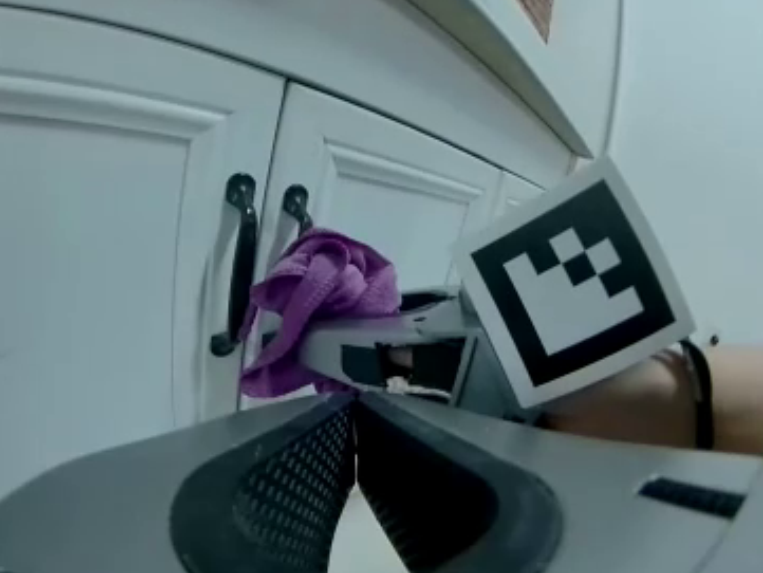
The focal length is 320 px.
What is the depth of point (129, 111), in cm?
13.1
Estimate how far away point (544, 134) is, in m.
0.429
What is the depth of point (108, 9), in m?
0.107
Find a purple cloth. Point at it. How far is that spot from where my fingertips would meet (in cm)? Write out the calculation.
Where the fingertips would meet: pixel (373, 390), depth ~ 11.0 cm
Purple cloth: pixel (330, 273), depth ~ 16.9 cm
Forward = object depth - fingertip depth = 16.9 - 11.0 = 5.9 cm
Right of the fingertips ~ -1.9 cm
Down from the fingertips ~ -3.7 cm
Total distance = sqrt(forward**2 + right**2 + down**2) = sqrt(5.9**2 + (-1.9)**2 + (-3.7)**2) = 7.2 cm
